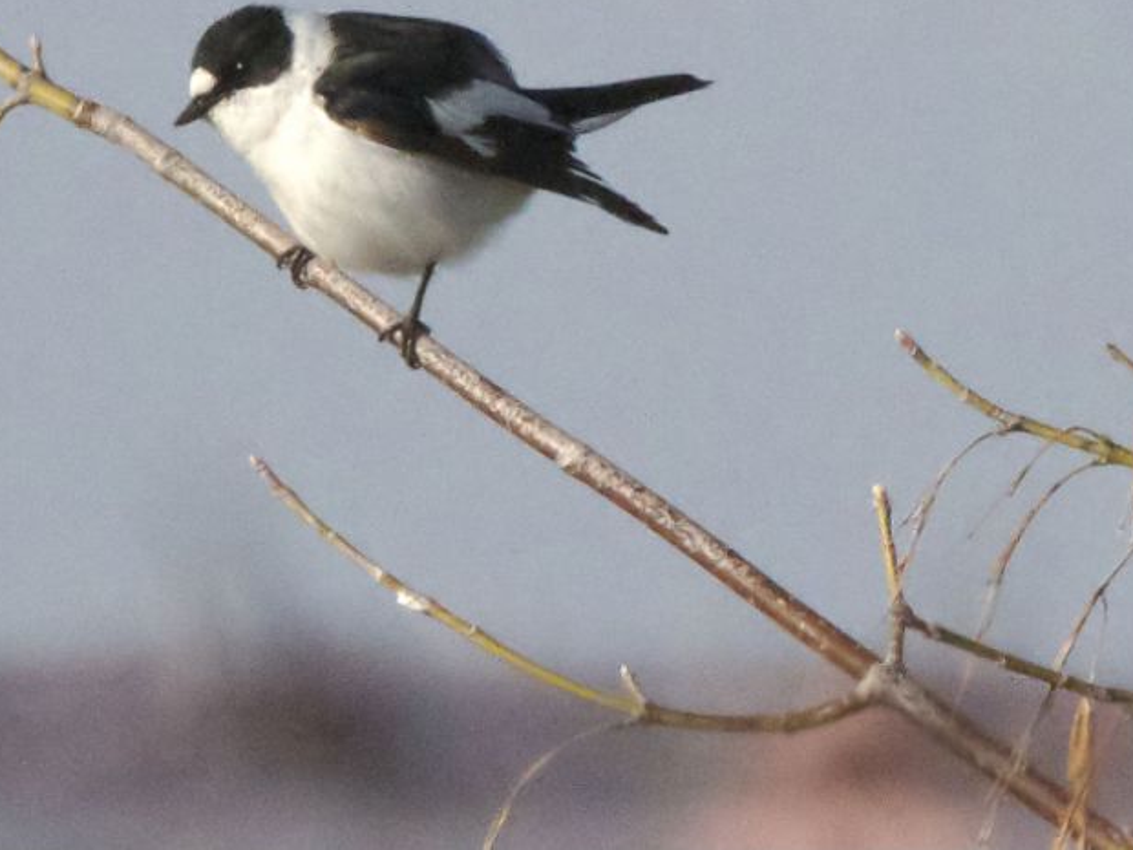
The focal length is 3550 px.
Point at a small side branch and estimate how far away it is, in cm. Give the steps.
Location: (556, 677)
Edges: (251, 465), (843, 719)
Span in pixels = √((843 − 251)² + (719 − 465)²) = 644 px
Real span ≈ 14.0 cm
Depth = focal length × real span ÷ span in pixels = 3550 × 14.0 ÷ 644 = 77.2 cm
